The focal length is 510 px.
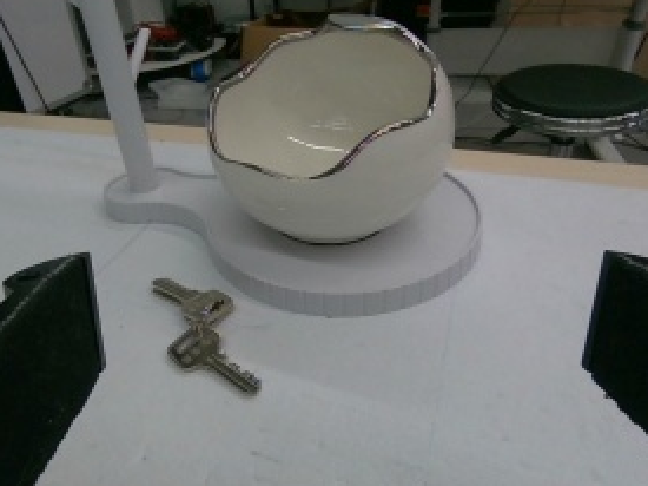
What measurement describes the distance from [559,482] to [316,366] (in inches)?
4.10

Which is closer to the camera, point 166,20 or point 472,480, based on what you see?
point 472,480

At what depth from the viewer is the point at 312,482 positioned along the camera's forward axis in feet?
0.62

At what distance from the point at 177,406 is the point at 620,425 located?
0.18m

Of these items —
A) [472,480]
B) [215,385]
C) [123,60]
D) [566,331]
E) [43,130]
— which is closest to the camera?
[472,480]

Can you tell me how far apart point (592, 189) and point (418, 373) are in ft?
0.70

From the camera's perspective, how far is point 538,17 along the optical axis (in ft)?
7.46

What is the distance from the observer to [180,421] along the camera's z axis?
0.694ft

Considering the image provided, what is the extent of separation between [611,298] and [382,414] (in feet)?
0.46

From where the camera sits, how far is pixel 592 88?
109.6cm

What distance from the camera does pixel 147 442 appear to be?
0.20m

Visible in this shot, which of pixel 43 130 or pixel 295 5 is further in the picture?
pixel 295 5

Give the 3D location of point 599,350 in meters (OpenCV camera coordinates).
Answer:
(0.048, 0.019, 0.093)

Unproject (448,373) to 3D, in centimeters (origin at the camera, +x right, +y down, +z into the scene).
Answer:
(5.5, 5.8, 23.1)

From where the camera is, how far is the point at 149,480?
0.19 m

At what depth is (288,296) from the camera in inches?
10.41

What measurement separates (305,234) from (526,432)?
136 mm

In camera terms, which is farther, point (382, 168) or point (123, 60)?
point (123, 60)

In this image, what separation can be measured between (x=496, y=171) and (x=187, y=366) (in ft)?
1.00

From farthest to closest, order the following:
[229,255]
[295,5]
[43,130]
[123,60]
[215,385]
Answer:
[295,5] → [43,130] → [123,60] → [229,255] → [215,385]

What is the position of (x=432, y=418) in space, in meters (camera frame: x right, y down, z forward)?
(0.044, 0.072, 0.212)

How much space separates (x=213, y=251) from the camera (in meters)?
0.30

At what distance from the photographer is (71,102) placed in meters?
2.22
